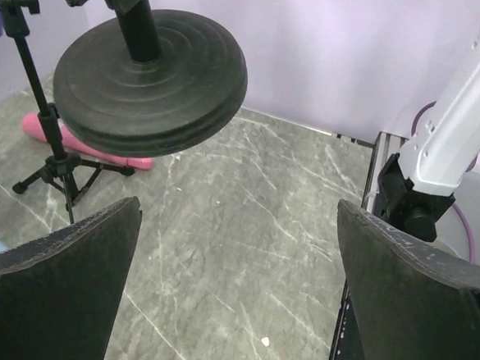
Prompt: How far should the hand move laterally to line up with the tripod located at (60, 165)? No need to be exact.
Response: 9 inches left

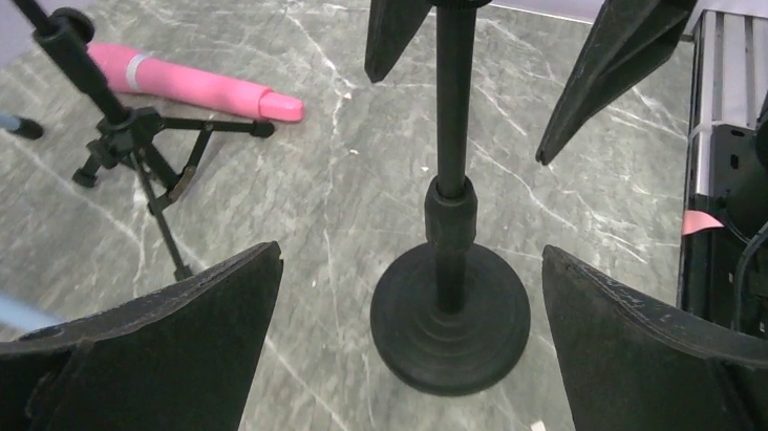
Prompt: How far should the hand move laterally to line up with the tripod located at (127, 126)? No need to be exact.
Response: 8 inches left

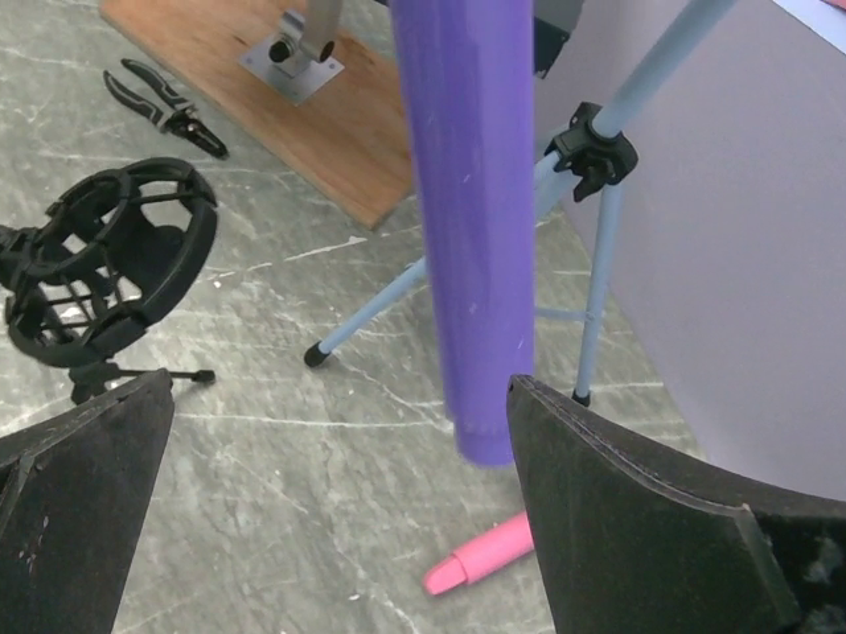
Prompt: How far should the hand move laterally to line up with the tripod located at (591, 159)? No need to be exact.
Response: 6 inches right

